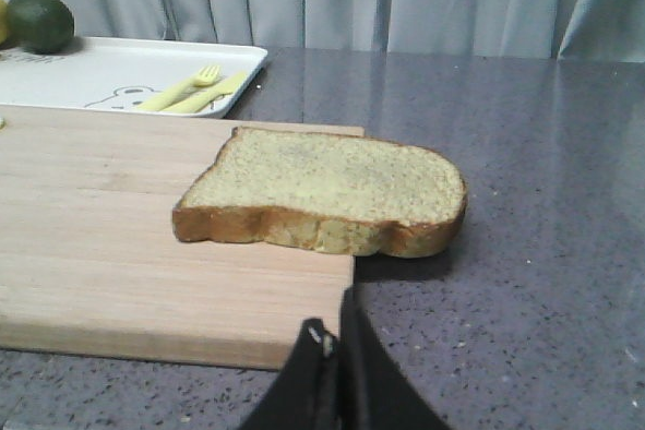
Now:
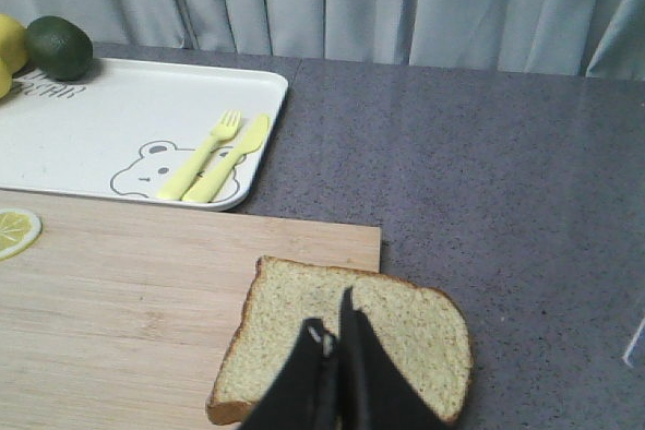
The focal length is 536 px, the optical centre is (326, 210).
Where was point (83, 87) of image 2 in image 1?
[62, 57]
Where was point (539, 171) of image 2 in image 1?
[521, 109]
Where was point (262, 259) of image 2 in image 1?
[238, 127]
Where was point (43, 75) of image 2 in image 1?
[21, 50]
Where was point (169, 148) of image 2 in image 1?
[145, 91]
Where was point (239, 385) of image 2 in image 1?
[210, 198]
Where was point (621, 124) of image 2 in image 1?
[597, 84]
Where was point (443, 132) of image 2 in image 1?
[423, 87]
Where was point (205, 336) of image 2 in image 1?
[174, 189]
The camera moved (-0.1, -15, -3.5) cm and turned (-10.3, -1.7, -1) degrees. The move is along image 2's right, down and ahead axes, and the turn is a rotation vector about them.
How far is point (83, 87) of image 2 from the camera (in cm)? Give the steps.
Same point in image 1: (62, 57)
Lens distortion: small
With the camera's turn undone = (62, 57) rotated by (10.3, 1.7, 1) degrees = (67, -56)
Shift in y = -56 − 87 = -143 px
Pixels from centre = -56 − 210 = -266 px
Depth = (focal length × move down − pixels from centre × move ahead) ÷ shift = (536 × (-15) − (-266) × (-3.5)) ÷ (-143) = (-8040 − 931) ÷ (-143) = -8971 ÷ (-143) = 62.7 cm
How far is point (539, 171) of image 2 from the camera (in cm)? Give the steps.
Same point in image 1: (521, 109)
Lens distortion: small
With the camera's turn undone = (521, 109) rotated by (10.3, 1.7, 1) degrees = (553, 7)
Shift in y = 7 − 171 = -164 px
Pixels from centre = 7 − 210 = -203 px
Depth = (focal length × move down − pixels from centre × move ahead) ÷ shift = (536 × (-15) − (-203) × (-3.5)) ÷ (-164) = (-8040 − 710.5) ÷ (-164) = -8750.5 ÷ (-164) = 53.4 cm
